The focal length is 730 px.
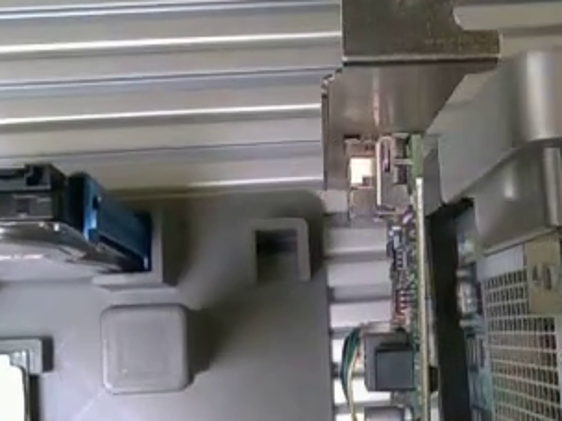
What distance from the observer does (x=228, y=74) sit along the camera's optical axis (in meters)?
0.41

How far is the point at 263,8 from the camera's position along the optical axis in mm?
412

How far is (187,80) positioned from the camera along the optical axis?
0.41 m

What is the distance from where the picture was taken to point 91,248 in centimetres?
27.7

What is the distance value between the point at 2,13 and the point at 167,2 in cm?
9.0

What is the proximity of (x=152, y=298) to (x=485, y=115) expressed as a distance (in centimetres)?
20.2

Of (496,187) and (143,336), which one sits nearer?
(143,336)

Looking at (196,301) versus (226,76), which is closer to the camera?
(196,301)

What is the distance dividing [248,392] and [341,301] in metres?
0.07

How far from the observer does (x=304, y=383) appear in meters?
0.37

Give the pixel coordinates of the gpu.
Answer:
(426,357)

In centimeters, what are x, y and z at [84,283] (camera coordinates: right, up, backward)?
(-10.2, -3.8, -38.0)

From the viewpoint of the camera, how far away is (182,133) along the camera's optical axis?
0.40 meters

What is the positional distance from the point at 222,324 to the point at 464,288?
0.12 metres

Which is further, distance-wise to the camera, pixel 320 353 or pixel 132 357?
pixel 320 353

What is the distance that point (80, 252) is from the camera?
0.913ft

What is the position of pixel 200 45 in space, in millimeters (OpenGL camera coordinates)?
(-44, 90, -411)

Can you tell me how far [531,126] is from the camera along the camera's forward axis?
228mm
